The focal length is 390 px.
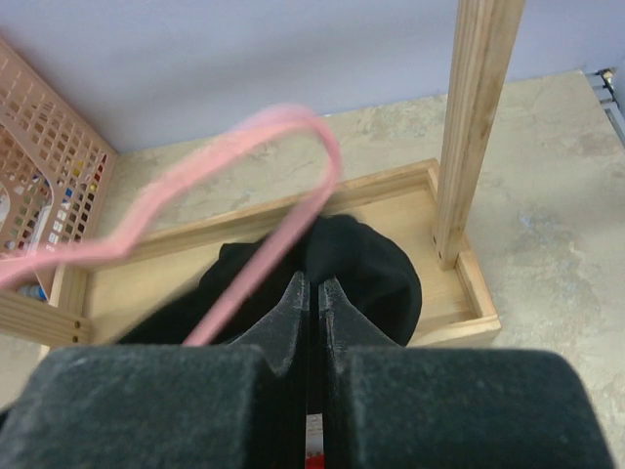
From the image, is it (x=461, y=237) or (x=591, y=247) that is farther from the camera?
(x=591, y=247)

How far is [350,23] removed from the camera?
1.737ft

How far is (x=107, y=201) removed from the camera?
67.9cm

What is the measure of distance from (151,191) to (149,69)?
193 mm

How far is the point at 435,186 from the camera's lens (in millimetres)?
492

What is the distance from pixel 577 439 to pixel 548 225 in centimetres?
53.8

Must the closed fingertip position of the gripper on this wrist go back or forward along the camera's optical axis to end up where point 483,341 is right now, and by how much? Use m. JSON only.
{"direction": "forward", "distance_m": 0.278}

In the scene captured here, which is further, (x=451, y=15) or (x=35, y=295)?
(x=35, y=295)

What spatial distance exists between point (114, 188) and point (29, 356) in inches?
11.89

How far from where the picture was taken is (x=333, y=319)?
0.314 ft

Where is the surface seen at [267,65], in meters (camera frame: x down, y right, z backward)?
(-0.265, -0.079, -0.583)

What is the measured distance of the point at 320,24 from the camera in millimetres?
530

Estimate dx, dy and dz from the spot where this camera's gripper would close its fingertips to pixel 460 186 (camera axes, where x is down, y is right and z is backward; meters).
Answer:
(-0.062, 0.122, -0.179)

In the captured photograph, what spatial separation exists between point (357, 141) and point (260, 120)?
0.180 m

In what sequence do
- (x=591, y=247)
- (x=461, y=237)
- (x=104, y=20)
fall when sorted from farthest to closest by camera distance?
1. (x=104, y=20)
2. (x=591, y=247)
3. (x=461, y=237)

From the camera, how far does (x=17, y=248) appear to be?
1.960ft

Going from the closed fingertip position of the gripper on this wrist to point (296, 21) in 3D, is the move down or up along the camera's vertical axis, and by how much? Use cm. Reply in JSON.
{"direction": "up", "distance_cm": 31.7}

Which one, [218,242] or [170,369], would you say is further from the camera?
[218,242]

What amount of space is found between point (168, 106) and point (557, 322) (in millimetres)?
653

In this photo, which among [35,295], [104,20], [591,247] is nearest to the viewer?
[591,247]

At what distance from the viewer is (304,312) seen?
10.3 centimetres

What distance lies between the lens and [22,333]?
17.78 inches

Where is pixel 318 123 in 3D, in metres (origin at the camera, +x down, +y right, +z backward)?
(-0.198, 0.000, -0.654)

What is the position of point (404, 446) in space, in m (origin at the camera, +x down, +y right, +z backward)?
(0.016, 0.007, -0.030)

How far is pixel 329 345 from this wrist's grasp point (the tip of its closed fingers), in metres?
0.069

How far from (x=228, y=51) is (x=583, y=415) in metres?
0.625

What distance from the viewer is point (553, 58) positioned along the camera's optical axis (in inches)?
22.91
